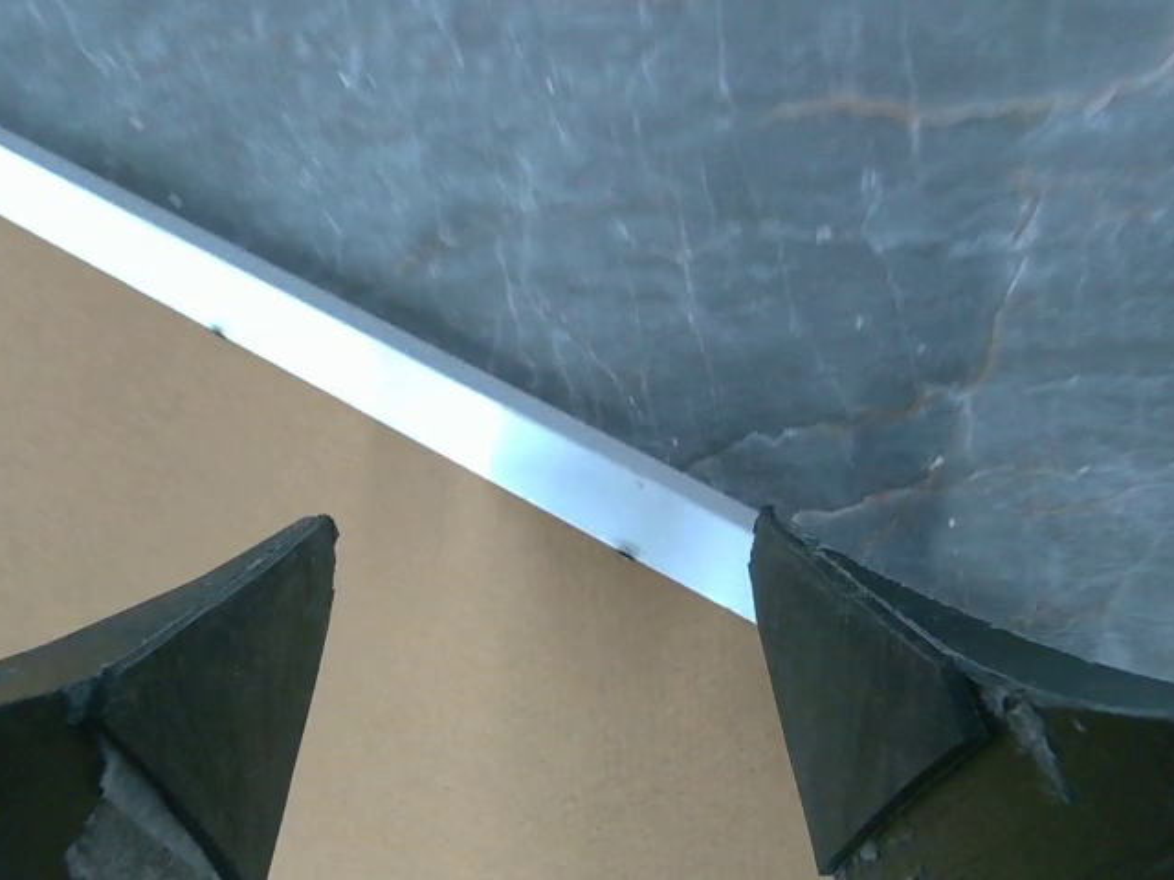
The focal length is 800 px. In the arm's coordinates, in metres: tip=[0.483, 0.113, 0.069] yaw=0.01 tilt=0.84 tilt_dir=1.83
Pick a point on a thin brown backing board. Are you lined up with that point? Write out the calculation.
Thin brown backing board: at (41, 450)
Where the gripper would land if it went straight down: (583, 503)
Gap right in the picture: about -0.166 m
Gap up in the picture: about 0.009 m
Picture right, in the arm's axes = (cos(yaw), sin(yaw)) = (cos(0.01), sin(0.01)) = (1.000, 0.010)
Picture up, in the arm's axes = (-sin(yaw), cos(yaw)) = (-0.010, 1.000)
Move = gap right * picture right + gap up * picture up = -0.166 * (1.000, 0.010) + 0.009 * (-0.010, 1.000) = (-0.166, 0.007) m
New position = tip + move = (0.483, 0.113) + (-0.166, 0.007) = (0.317, 0.120) m
Distance to move = sqrt((-0.166)^2 + 0.007^2) = 0.166 m
Lined up (within 0.02 m)? 0.166 >= 0.02, so no
